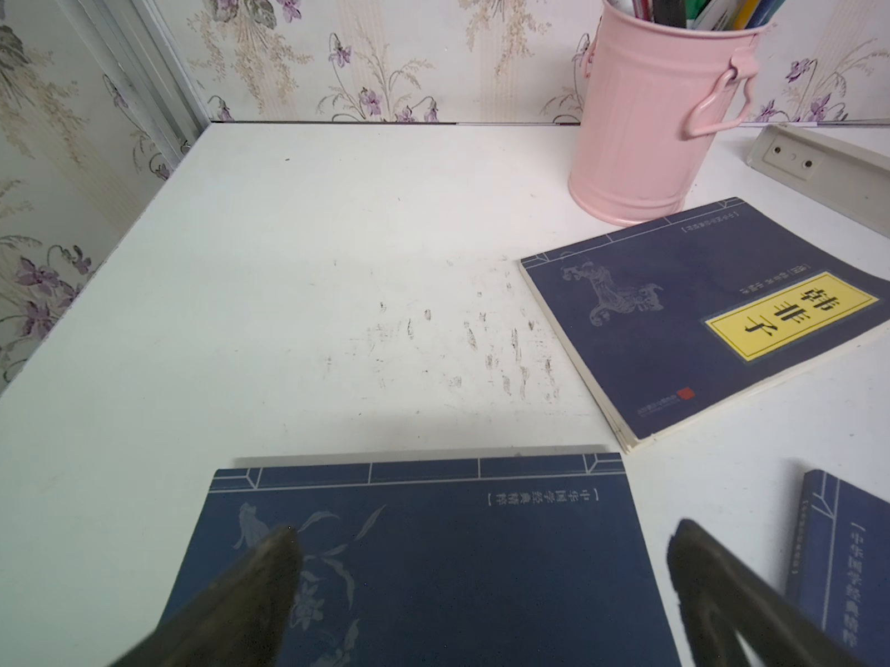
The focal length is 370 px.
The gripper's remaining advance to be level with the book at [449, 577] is 2.8 cm.
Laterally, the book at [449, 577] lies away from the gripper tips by 1.5 cm to the left.
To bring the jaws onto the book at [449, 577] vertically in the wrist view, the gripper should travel 6.0 cm down.
